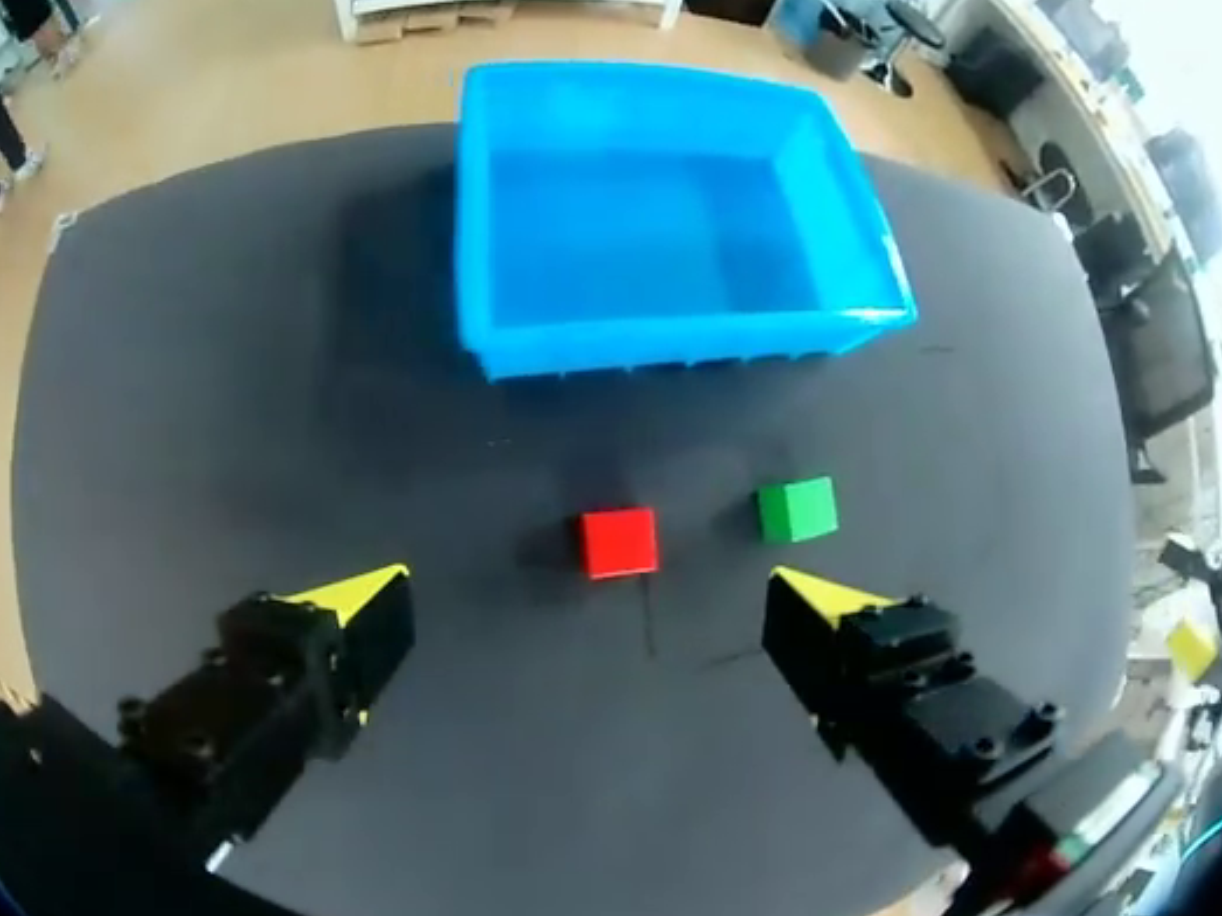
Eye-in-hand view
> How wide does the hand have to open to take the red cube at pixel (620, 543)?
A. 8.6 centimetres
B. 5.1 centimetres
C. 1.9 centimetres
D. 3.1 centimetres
D
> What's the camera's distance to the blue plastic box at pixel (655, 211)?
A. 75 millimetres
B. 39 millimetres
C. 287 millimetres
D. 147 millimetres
C
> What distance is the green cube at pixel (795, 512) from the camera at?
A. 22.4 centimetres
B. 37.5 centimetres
A
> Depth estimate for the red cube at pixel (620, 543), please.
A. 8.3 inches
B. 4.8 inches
A
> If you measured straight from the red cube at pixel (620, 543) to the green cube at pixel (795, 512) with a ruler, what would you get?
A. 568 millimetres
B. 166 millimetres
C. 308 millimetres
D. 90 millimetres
D
